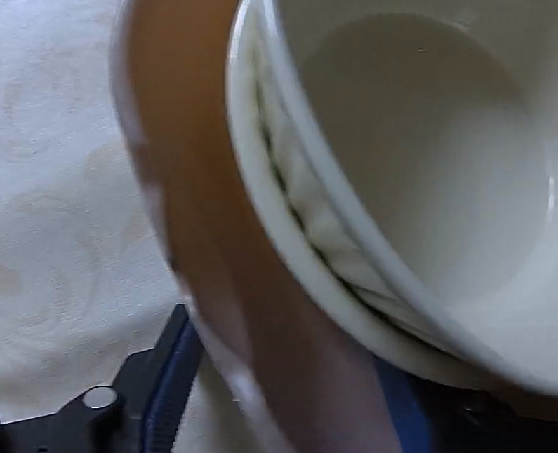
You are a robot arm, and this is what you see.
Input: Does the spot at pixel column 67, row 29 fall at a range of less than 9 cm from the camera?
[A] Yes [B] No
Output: B
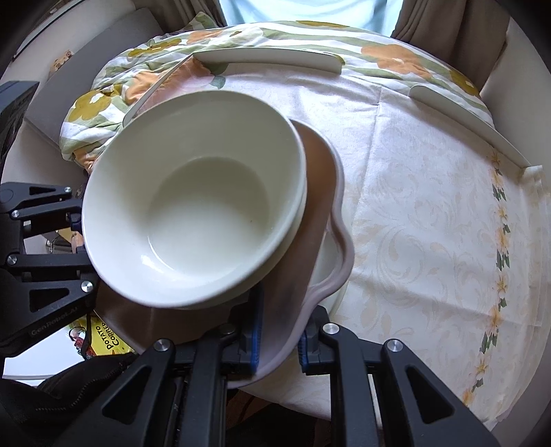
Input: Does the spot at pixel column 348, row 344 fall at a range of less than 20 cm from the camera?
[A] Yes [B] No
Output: A
